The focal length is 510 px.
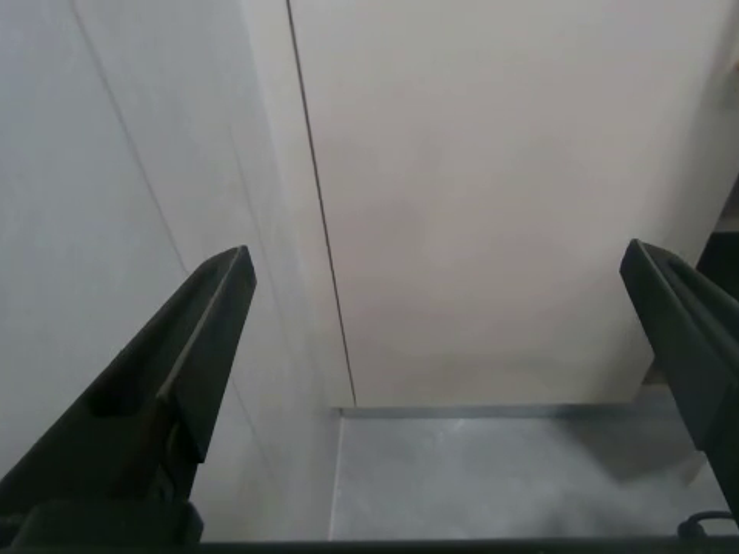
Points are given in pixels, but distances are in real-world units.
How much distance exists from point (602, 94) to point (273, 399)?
0.411 m

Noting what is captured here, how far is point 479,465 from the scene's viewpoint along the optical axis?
0.732 metres

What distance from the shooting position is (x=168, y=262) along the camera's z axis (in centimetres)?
31.0

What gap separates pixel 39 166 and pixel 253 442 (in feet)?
0.963

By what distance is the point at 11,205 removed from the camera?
0.664 feet

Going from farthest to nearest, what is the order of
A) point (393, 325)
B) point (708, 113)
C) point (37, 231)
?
point (393, 325) > point (708, 113) > point (37, 231)

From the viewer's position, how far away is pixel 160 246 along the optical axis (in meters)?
0.302

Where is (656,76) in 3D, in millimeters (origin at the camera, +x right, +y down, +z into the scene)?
(246, -172, 413)

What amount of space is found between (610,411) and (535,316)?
31.3cm

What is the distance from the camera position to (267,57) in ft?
1.411

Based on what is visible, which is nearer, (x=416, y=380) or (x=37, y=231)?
(x=37, y=231)

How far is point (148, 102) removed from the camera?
287 millimetres

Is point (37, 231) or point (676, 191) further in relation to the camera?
point (676, 191)

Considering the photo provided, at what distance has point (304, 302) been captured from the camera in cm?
58.4

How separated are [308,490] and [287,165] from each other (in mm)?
372

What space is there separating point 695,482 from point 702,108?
54.6 cm

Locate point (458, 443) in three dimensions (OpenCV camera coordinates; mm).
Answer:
(137, 258, 763)

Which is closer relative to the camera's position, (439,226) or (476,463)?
(439,226)

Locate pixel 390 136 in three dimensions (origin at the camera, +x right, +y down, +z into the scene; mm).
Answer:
(20, -130, 466)

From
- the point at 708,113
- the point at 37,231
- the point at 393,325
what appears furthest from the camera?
the point at 393,325

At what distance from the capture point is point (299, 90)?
1.460 ft

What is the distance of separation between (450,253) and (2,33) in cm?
42.5

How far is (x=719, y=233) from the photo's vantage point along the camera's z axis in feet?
1.671
